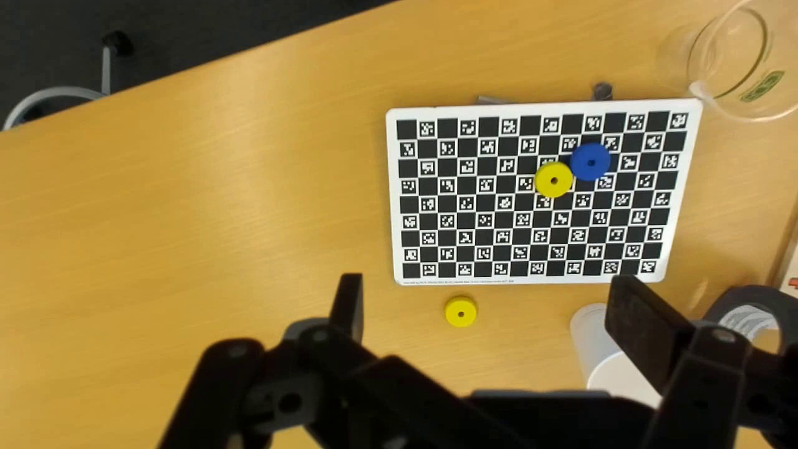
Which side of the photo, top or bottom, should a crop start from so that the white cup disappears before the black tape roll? bottom
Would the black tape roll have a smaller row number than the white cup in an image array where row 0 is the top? yes
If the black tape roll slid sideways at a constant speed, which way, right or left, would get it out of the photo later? left
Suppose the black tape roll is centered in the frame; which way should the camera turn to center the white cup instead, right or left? left
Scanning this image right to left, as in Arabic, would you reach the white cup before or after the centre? before
